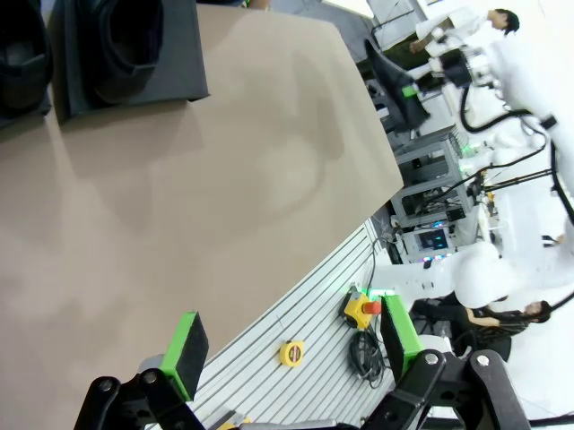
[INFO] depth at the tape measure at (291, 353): 71.0 centimetres
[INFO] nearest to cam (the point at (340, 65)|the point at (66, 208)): the point at (66, 208)
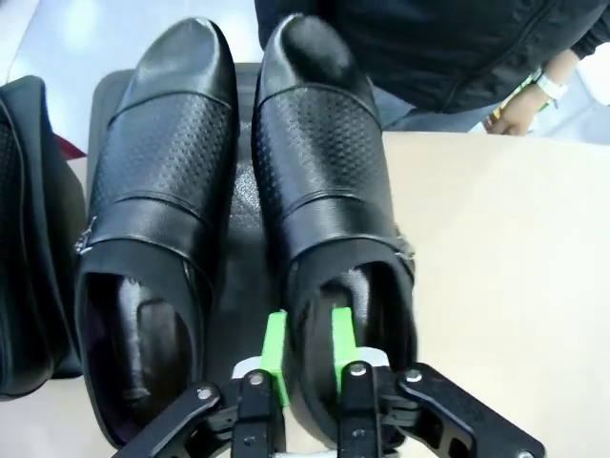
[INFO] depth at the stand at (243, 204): 23.3 centimetres
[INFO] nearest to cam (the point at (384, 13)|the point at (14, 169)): the point at (14, 169)
